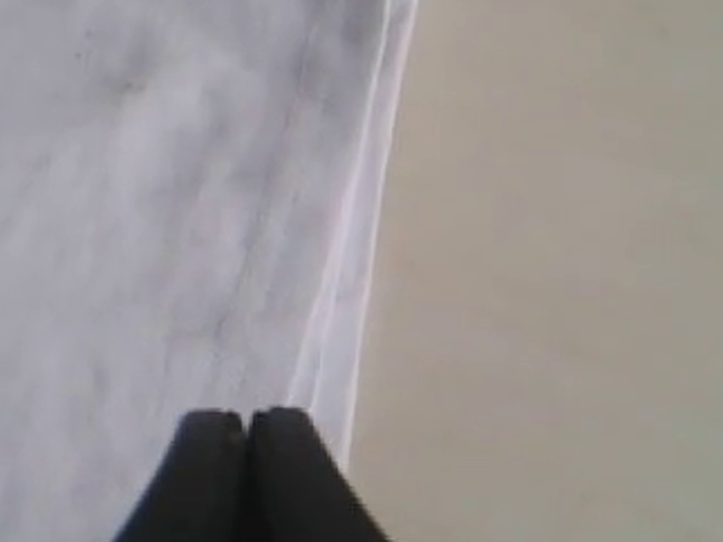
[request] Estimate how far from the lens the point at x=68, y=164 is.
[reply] 27.1 cm.
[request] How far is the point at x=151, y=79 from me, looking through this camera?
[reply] 27.4 cm.
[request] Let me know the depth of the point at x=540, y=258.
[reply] 26.3 cm.
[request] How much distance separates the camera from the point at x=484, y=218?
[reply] 26.5 cm.
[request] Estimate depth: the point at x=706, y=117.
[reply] 26.7 cm.
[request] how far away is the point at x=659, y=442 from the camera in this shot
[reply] 25.6 cm.
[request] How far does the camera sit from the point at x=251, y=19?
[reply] 27.5 cm.
